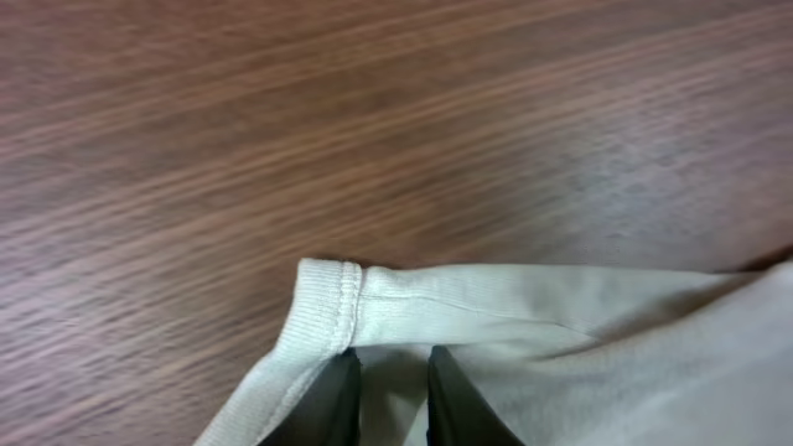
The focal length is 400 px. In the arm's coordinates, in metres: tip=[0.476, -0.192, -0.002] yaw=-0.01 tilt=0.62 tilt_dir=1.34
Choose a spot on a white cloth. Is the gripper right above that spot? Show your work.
White cloth: pixel (612, 357)
Where the gripper would land: (389, 360)
Gap right in the picture ≈ 0.063 m
Gap up in the picture ≈ 0.000 m
Picture right, in the arm's axes = (cos(yaw), sin(yaw)) = (cos(-0.01), sin(-0.01)) = (1.000, -0.010)
Picture up, in the arm's axes = (-sin(yaw), cos(yaw)) = (0.010, 1.000)
Move = gap right * picture right + gap up * picture up = 0.063 * (1.000, -0.010) + 0.000 * (0.010, 1.000) = (0.063, -0.001) m
Target = tip + move = (0.476, -0.192) + (0.063, -0.001) = (0.539, -0.193) m
Distance to move = sqrt(0.063^2 + (-0.001)^2) = 0.063 m
Lined up (within 0.02 m)? 0.063 >= 0.02, so no
